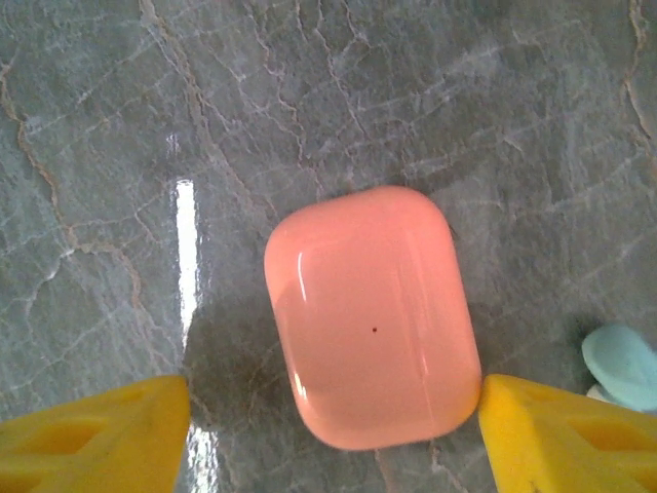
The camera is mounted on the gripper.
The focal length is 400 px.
(1) Could you check which is nearer to the camera, the coral case at [372, 313] or the point at [6, 158]?
Solution: The coral case at [372, 313]
(2) More than 6 inches between the camera and the point at [256, 193]?
Solution: No
(3) Depth estimate for the point at [496, 70], please.
Solution: 4.1 inches
